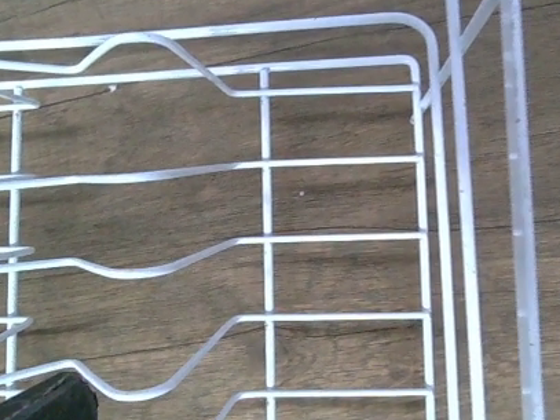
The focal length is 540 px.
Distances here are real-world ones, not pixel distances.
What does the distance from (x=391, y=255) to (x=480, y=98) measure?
81 millimetres

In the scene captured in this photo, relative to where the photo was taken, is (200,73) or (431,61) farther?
(200,73)

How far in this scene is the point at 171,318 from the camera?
0.246m

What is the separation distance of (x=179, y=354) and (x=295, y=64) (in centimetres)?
14.0

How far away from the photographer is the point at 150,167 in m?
0.256

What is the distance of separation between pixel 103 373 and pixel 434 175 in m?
0.172

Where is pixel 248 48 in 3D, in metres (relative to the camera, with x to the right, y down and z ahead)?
(-0.014, -0.075, 0.254)

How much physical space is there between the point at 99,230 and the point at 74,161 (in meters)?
0.035

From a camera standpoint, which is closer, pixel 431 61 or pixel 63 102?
pixel 431 61

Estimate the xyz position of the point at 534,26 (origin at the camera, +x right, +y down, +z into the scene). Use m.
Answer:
(0.114, -0.083, 0.230)

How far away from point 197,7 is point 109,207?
0.338 feet

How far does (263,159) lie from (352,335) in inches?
3.45

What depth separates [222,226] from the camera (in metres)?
0.246

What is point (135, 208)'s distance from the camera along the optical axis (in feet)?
0.836

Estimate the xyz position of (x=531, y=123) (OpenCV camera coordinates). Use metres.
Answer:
(0.111, -0.038, 0.225)

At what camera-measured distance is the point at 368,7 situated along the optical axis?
0.805 ft

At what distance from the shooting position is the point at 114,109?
26.3 centimetres

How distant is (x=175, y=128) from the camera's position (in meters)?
0.256

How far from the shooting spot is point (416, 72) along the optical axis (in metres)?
0.236

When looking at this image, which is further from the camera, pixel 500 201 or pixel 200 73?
pixel 200 73

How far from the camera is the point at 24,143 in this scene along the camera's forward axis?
269 mm
